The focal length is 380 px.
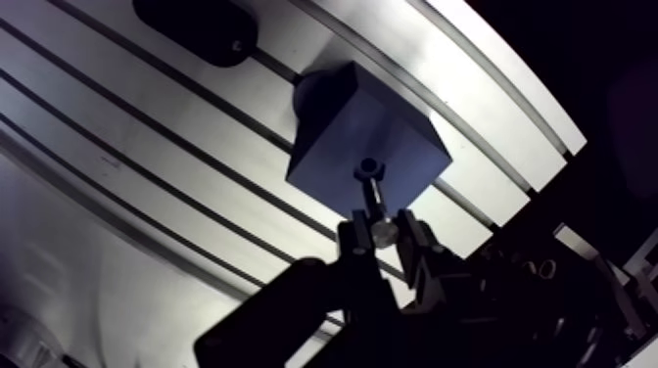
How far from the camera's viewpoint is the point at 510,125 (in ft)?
0.896

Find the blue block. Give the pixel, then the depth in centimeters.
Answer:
[337, 127], 21.1 centimeters

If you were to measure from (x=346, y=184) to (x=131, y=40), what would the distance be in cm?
20.0

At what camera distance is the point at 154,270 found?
374 mm

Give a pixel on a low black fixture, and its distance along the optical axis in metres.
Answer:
[196,26], 0.237 metres

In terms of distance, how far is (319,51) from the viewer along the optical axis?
0.838ft

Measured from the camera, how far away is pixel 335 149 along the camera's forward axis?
8.59 inches

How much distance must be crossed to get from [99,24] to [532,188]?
40.9 cm

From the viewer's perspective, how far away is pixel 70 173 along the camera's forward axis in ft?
1.073

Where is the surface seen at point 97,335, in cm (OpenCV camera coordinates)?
(-32.3, 21.9, 45.9)

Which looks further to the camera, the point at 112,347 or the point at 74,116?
the point at 112,347

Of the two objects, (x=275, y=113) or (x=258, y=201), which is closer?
(x=275, y=113)

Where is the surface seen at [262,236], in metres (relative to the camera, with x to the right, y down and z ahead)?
(-0.048, 0.045, 0.348)

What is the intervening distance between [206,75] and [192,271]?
0.209 m

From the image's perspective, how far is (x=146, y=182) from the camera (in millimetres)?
325

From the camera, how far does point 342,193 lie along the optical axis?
234mm

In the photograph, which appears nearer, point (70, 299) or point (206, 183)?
point (206, 183)

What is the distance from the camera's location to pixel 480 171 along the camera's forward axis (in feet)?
0.978

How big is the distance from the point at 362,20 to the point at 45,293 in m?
0.526
